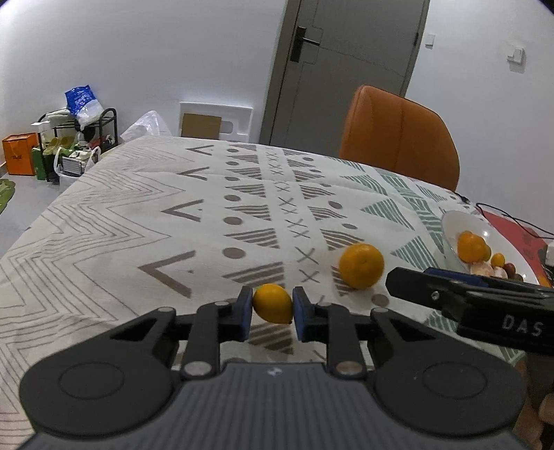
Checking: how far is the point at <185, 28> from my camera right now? 113.3 centimeters
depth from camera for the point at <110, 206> 23.2 centimeters
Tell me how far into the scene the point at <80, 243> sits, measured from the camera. 18.1 centimeters
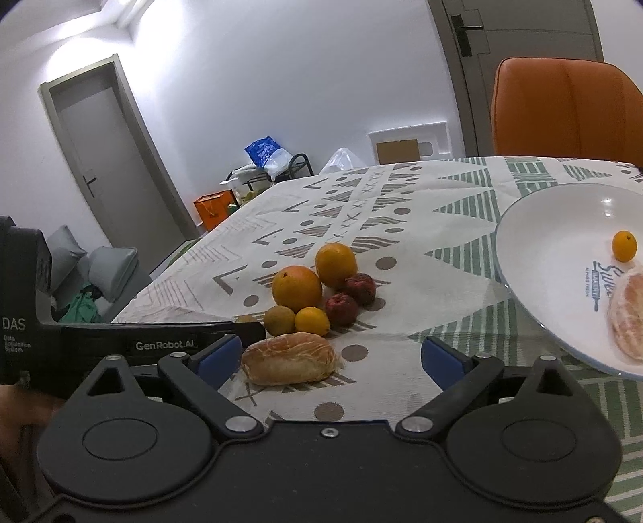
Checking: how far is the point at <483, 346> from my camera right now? 16.5 centimeters
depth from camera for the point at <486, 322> 17.8 centimeters
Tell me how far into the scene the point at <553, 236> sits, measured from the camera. 20.0 centimeters
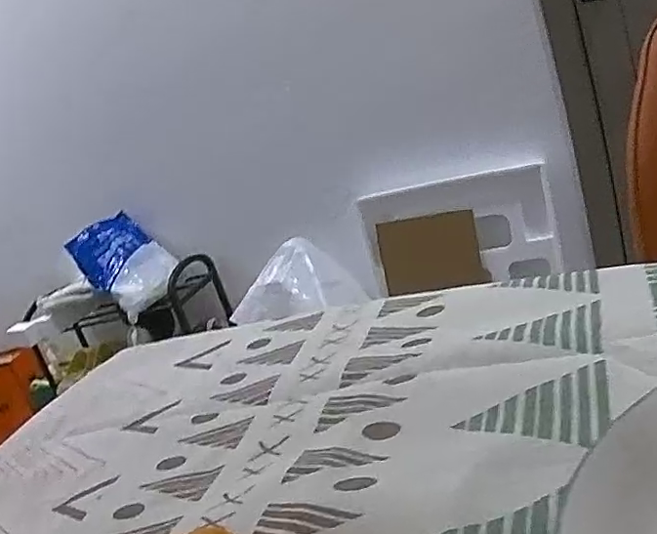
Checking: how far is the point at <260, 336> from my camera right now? 52.8 centimeters
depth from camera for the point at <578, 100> 152.4 centimeters
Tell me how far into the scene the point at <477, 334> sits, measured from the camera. 40.9 centimeters
